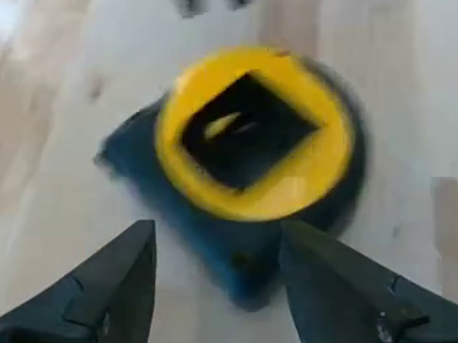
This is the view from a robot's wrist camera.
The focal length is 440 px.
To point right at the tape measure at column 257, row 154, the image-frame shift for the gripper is up.
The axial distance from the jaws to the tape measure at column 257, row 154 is three centimetres.
